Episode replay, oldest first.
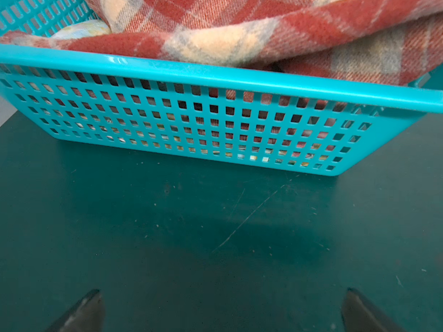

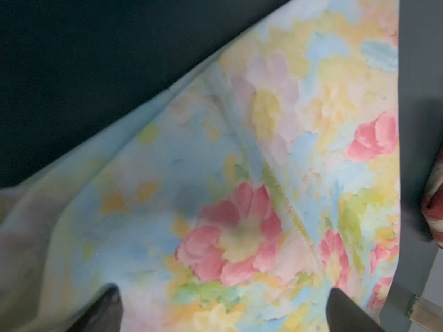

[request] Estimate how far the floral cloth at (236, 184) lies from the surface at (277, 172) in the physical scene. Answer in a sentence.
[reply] I'd say 25 mm.
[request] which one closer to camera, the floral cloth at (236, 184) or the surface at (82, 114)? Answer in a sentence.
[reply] The surface at (82, 114) sits closer.
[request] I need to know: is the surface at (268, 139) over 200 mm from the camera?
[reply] no
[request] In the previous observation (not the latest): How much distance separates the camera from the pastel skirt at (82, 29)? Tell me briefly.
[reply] Roughly 245 mm.
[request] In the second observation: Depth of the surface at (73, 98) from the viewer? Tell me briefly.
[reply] Around 77 mm.
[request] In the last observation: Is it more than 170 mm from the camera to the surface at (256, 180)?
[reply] no
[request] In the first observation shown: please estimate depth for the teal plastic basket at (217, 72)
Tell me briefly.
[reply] 124 mm, roughly.
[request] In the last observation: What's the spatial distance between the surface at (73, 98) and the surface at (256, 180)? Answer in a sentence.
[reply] They're about 79 mm apart.
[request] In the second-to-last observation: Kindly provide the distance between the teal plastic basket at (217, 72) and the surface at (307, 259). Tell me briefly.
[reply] 133 mm
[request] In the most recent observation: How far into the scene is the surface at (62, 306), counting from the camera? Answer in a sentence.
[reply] Its depth is about 75 mm.
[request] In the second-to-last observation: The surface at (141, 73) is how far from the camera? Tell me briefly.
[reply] 127 mm.
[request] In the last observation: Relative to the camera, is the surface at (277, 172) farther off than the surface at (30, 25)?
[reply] yes
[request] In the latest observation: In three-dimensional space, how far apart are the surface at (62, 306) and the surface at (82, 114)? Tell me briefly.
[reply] Around 57 mm, point to point.
